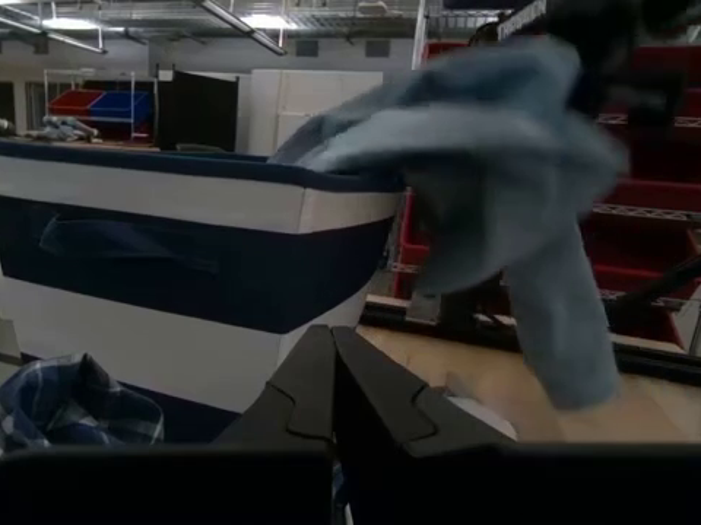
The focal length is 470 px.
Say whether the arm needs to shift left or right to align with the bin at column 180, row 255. Left
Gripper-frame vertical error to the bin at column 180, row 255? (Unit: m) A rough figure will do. Down 0.04 metres
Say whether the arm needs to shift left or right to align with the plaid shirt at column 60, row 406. Left
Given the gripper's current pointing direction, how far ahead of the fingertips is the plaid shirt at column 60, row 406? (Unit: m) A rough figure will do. 0.06 metres
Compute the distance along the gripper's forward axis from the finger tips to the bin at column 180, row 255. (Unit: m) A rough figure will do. 0.18 metres
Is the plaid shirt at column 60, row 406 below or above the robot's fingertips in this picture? Below
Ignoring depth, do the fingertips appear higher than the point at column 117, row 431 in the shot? Yes
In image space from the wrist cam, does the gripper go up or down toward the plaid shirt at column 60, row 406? Down
